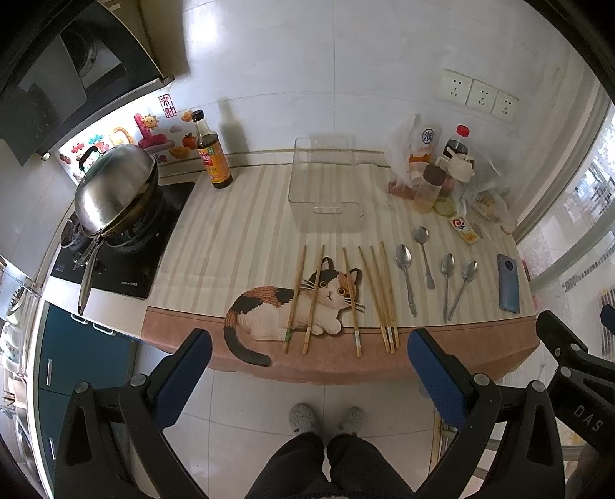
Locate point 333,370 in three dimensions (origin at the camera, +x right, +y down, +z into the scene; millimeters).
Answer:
(44, 195, 380)

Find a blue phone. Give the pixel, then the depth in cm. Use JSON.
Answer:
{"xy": [507, 281], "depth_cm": 42.1}

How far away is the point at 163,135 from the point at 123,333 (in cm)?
58.5

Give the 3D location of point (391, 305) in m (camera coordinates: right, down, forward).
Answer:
(0.161, 0.089, 0.430)

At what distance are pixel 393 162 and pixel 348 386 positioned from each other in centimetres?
98.7

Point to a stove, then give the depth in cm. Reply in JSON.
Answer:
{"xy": [125, 271], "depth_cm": 49.6}

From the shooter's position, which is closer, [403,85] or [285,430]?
[403,85]

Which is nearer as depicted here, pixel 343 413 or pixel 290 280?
pixel 290 280

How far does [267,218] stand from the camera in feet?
1.826

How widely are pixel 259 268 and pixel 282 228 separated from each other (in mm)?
113

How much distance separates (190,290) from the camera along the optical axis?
470mm

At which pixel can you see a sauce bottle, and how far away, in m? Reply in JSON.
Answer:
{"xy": [211, 153], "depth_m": 0.518}

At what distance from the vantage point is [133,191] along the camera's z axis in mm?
427

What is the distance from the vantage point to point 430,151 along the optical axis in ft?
1.696

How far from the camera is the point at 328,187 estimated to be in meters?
0.595

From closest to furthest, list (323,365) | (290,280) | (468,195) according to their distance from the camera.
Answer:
(323,365)
(290,280)
(468,195)

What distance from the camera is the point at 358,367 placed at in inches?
14.92

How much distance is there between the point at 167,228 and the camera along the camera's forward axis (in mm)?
559

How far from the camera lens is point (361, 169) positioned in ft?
2.061

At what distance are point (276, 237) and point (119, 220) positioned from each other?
392mm

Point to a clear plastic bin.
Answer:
(325,184)
